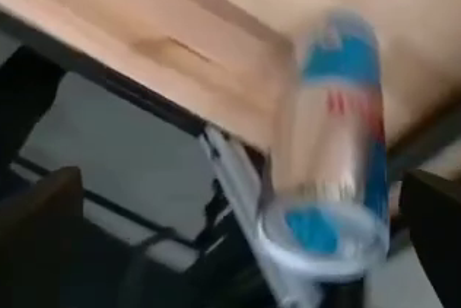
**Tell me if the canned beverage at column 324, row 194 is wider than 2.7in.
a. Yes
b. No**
b. No

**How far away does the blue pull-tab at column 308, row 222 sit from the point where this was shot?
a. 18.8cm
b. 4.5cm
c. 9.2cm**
a. 18.8cm

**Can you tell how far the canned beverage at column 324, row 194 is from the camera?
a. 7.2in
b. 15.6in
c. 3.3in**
a. 7.2in

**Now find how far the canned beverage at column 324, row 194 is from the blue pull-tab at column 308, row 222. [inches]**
0.6in

